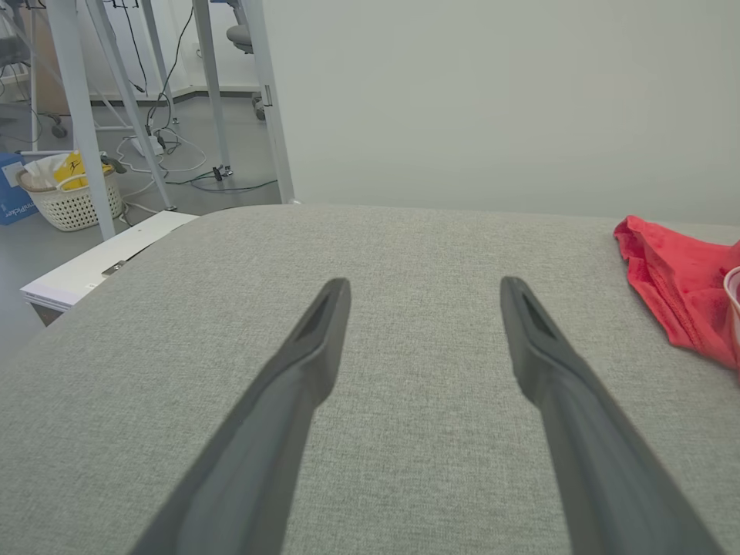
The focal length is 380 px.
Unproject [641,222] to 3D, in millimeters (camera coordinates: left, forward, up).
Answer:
(-269, 342, 55)

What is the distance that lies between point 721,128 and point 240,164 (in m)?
1.704

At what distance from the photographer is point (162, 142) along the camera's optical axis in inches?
77.06

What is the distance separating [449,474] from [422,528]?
28 mm

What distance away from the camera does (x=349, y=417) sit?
0.225 meters

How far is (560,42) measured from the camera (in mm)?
503

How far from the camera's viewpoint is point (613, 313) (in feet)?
0.884

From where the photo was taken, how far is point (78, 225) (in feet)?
4.200

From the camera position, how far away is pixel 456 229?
0.397 meters

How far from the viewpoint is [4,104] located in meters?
2.339

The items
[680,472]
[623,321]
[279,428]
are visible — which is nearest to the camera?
[279,428]

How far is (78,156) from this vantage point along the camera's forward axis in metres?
1.307

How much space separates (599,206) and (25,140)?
8.932ft

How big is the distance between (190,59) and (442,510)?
3.337m

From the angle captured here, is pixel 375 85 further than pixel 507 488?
Yes

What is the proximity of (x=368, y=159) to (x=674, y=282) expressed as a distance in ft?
1.760

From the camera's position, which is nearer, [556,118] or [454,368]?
[454,368]

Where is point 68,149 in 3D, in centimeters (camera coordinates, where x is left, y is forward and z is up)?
(148.8, 194.6, 63.4)

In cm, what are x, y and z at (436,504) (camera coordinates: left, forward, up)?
(-3.3, 18.4, -11.2)

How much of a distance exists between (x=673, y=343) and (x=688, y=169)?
1.651ft

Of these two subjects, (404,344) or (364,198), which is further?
(364,198)

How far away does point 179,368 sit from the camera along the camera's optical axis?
26.9cm

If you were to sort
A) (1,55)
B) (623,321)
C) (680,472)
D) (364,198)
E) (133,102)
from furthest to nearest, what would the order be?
1. (1,55)
2. (133,102)
3. (364,198)
4. (623,321)
5. (680,472)
